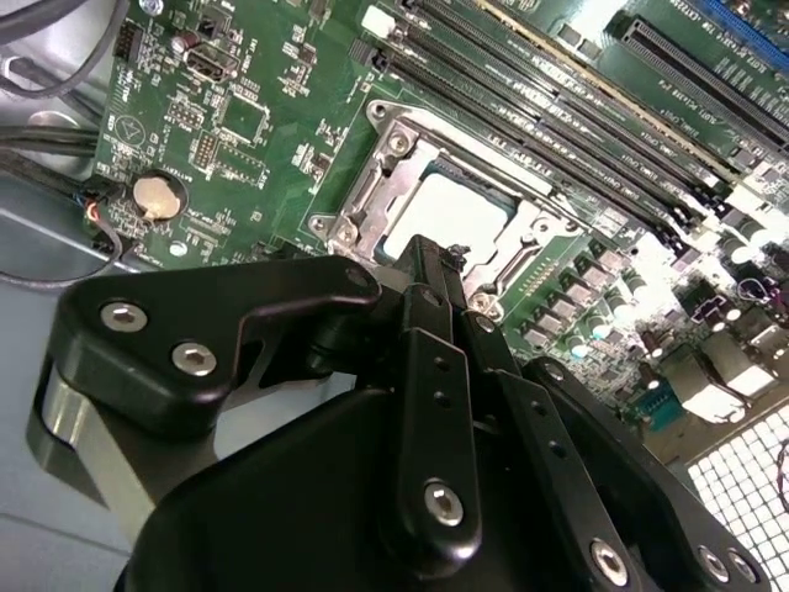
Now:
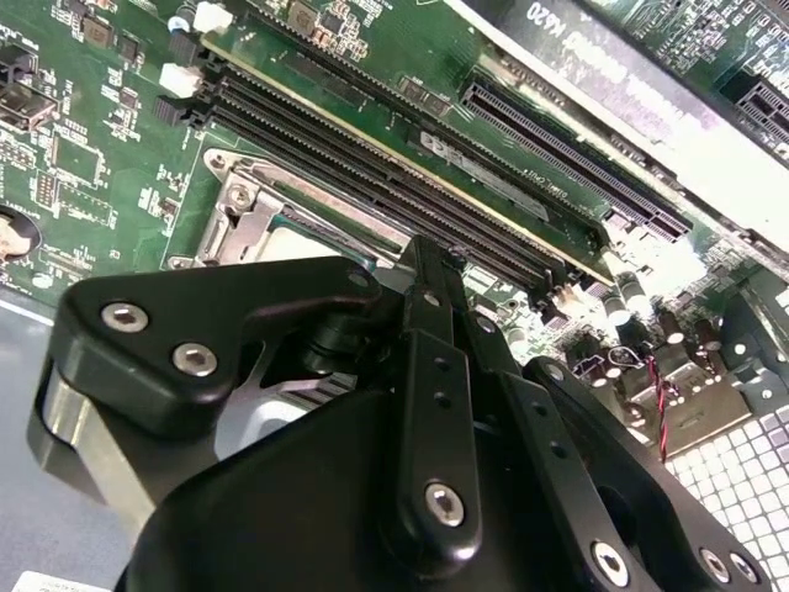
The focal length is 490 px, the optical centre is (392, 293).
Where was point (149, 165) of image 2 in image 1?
[311, 120]
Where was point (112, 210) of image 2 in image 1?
[265, 169]
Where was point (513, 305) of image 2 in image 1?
[636, 252]
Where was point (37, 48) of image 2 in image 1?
[233, 9]
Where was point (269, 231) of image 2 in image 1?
[421, 179]
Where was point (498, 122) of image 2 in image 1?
[654, 57]
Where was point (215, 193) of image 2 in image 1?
[369, 145]
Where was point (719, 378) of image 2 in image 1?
out of view
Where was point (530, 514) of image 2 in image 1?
on the gripper
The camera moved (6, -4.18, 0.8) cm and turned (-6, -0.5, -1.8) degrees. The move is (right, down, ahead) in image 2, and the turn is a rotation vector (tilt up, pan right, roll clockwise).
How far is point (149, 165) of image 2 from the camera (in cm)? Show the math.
Same point in image 1: (311, 120)
Lens distortion: small
With the camera's turn undone = (311, 120) rotated by (6, 0.5, 1.8) degrees = (318, 58)
Shift in x = 318 − 149 = 169 px
Pixels from centre = 318 − 392 = -74 px
Depth = (focal length × move right − pixels from centre × move ahead) ÷ shift = (490 × 6 − (-74) × 0.8) ÷ 169 = (2940 − (-59.2)) ÷ 169 = 2999.2 ÷ 169 = 17.7 cm
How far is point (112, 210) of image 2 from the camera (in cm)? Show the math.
Same point in image 1: (265, 169)
Lens distortion: small
With the camera's turn undone = (265, 169) rotated by (6, 0.5, 1.8) degrees = (270, 109)
Shift in x = 270 − 112 = 158 px
Pixels from centre = 270 − 392 = -122 px
Depth = (focal length × move right − pixels from centre × move ahead) ÷ shift = (490 × 6 − (-122) × 0.8) ÷ 158 = (2940 − (-97.6)) ÷ 158 = 3037.6 ÷ 158 = 19.2 cm
